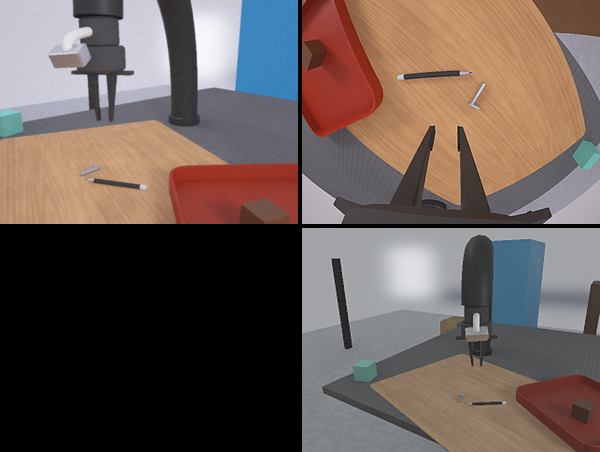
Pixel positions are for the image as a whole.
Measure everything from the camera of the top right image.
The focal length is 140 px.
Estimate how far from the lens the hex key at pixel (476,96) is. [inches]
Roughly 8.3 inches.
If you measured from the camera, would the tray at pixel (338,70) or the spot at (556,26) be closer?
That would be the tray at pixel (338,70).
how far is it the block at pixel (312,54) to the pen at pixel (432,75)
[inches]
Roughly 8.4 inches.
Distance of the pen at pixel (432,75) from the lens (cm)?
Looks like 19.6 centimeters.
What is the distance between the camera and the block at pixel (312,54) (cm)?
That's 14.6 centimeters.
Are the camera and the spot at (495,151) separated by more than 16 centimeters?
yes
